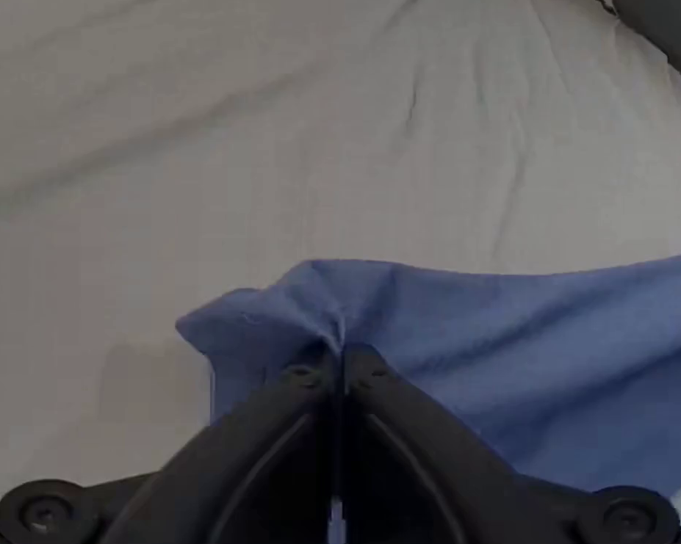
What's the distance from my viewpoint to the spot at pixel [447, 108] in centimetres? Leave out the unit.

42.8

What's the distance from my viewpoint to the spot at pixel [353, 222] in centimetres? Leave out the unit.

31.4

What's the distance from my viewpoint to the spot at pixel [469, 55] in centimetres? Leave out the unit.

51.3

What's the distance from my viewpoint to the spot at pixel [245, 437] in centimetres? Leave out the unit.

7.6

